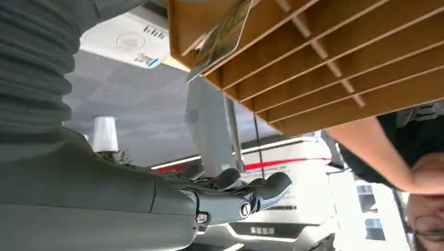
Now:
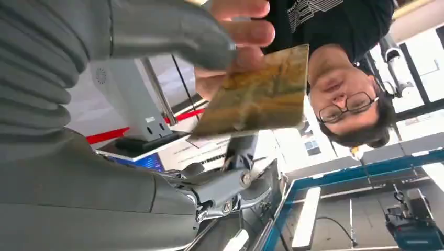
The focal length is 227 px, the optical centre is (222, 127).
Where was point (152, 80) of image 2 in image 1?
[232, 123]
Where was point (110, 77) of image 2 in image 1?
[201, 119]
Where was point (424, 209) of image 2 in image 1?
out of view
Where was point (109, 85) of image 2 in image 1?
[199, 126]
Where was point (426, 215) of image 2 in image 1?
out of view
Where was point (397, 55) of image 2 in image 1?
out of view
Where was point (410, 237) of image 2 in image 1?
out of view
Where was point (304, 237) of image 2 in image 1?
out of view
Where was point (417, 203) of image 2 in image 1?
out of view
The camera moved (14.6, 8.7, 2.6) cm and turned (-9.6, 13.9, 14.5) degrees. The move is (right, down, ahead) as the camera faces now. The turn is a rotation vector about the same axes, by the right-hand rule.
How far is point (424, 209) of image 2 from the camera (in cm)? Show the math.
Same point in image 1: out of view, so can't triangulate
Estimated depth ≈ 163.1 cm
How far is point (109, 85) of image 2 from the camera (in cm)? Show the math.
Same point in image 1: (199, 126)
Lens distortion: small
With the camera's turn undone = (199, 126) rotated by (9.6, -13.9, -14.5) degrees = (136, 100)
Parallax in x = 136 − 109 = 27 px
Pixels from centre = 136 − 222 = -86 px
Depth = (focal length × move right − pixels from centre × move ahead) / parallax = (227 × 14.6 − (-86) × 2.6) / 27 = (3314.2 − (-223.6)) / 27 = 3537.8 / 27 = 131.0 cm
